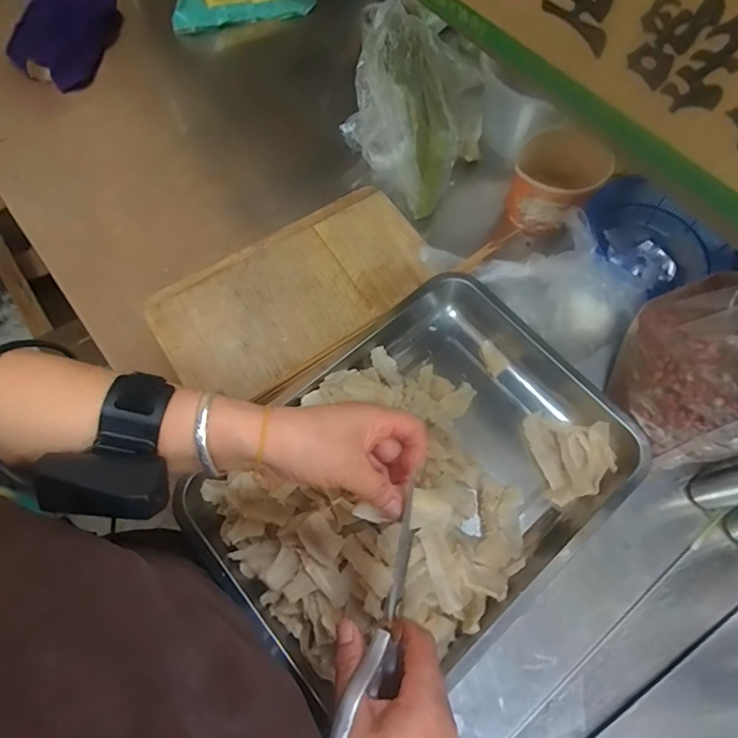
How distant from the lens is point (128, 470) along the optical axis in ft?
0.914

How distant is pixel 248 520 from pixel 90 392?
19.9cm

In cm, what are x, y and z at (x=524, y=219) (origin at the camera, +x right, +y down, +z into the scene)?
(20.8, -20.0, 64.7)

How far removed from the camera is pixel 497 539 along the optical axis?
0.472 m

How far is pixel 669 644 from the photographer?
483mm

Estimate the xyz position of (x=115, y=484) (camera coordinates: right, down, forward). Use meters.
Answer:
(-0.142, 0.065, 0.272)

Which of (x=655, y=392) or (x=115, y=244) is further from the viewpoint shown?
(x=115, y=244)

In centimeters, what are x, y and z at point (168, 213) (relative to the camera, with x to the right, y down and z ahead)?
(-27.7, -21.5, 66.9)

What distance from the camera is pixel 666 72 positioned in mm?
272

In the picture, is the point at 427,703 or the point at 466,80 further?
the point at 466,80

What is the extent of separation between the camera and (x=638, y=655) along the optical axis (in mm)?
479

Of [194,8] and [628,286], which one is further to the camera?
[194,8]

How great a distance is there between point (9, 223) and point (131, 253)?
0.967m

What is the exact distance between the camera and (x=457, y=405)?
52.4cm

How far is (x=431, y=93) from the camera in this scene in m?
0.672

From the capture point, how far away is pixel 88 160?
0.696 meters

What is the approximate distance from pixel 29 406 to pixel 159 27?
1.264m

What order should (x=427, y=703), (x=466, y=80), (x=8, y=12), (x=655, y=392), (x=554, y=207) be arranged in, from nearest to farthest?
(x=427, y=703), (x=655, y=392), (x=554, y=207), (x=466, y=80), (x=8, y=12)

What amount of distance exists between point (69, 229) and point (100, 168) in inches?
3.91

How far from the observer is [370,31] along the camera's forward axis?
713mm

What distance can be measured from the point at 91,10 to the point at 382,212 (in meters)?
0.620

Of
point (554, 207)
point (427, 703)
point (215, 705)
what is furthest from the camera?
point (554, 207)

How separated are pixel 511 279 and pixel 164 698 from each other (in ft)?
1.698
